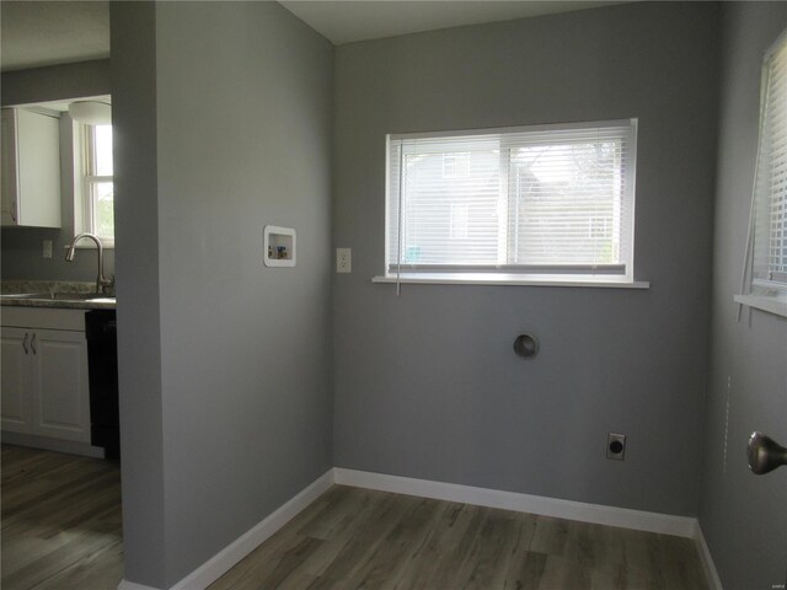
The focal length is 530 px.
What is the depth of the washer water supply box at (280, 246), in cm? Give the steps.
Opposite edges: (280, 226), (280, 267)
Real size ≈ 18.5 cm
Size in pixels = 267 - 226 = 41 px
Distance from the camera = focal length × real size / size in pixels = 530 × 18.5 / 41 = 239.1 cm
